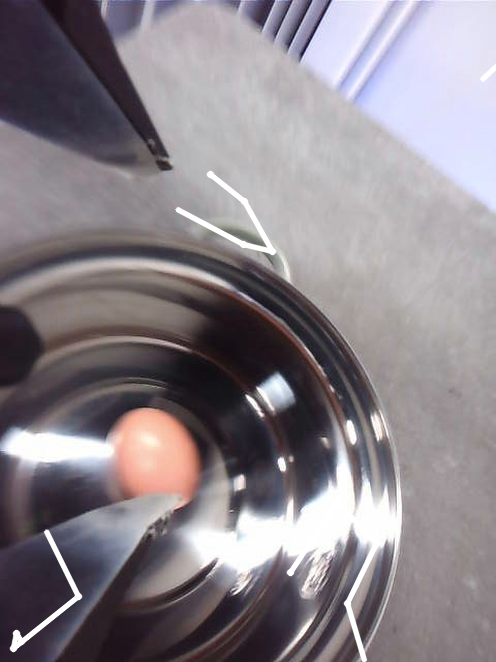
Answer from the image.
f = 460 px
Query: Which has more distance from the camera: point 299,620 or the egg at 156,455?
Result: egg at 156,455
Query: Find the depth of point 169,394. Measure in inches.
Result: 12.1
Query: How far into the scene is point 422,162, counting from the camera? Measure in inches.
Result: 25.4
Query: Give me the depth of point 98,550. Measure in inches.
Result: 4.2
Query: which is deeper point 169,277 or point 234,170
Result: point 234,170
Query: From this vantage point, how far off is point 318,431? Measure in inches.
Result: 10.4
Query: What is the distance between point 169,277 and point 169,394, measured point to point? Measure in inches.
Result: 3.3
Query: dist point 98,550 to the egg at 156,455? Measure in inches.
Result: 5.6
